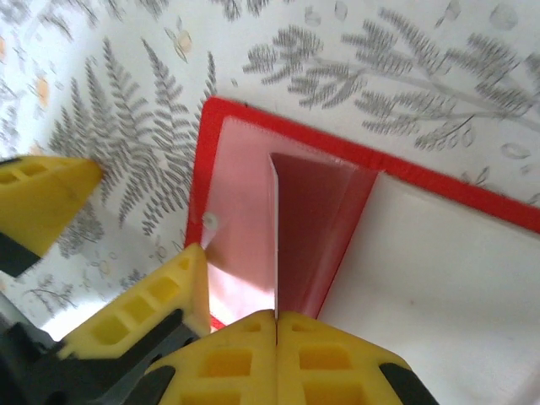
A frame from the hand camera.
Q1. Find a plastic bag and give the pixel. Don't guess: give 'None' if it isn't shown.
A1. None

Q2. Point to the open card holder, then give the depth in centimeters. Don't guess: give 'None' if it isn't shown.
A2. (x=207, y=152), 14.2 cm

